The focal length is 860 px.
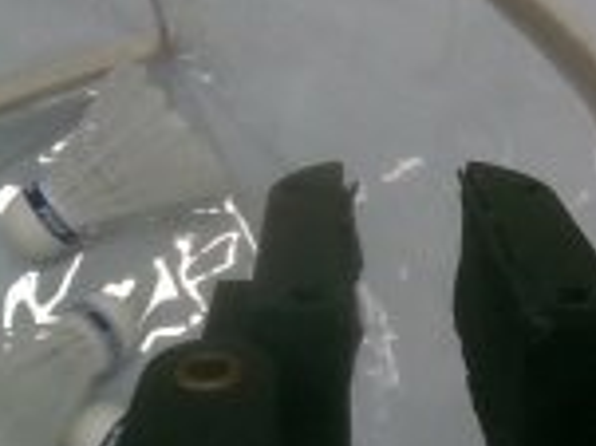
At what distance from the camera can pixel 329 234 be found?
9.2cm

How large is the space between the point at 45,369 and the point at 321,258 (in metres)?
0.255

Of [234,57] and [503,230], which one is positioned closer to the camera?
[503,230]

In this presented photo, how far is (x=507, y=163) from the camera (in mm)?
377

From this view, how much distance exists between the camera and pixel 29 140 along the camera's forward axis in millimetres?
335

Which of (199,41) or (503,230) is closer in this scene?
(503,230)

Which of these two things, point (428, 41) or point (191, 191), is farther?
point (428, 41)

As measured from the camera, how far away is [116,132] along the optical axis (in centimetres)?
29.8

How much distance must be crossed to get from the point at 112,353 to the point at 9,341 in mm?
37

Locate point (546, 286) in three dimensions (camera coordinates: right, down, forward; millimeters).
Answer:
(23, 6, 80)

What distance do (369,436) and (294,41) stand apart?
0.167 m

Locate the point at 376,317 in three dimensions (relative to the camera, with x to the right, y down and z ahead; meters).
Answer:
(0.032, 0.038, 0.350)

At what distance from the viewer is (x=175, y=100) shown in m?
0.352

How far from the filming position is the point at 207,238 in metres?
0.341

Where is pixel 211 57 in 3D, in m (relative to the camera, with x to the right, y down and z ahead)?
(-0.036, -0.070, 0.359)

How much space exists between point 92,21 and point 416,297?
175 millimetres

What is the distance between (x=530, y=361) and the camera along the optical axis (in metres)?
0.077

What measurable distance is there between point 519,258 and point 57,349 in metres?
0.265

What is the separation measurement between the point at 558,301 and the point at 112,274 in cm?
26.9

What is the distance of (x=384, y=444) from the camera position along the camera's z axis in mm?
339

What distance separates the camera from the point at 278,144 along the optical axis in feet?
1.170

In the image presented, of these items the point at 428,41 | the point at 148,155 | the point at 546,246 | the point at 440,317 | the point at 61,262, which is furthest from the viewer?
the point at 428,41

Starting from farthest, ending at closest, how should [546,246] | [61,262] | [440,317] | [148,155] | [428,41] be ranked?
[428,41], [440,317], [61,262], [148,155], [546,246]
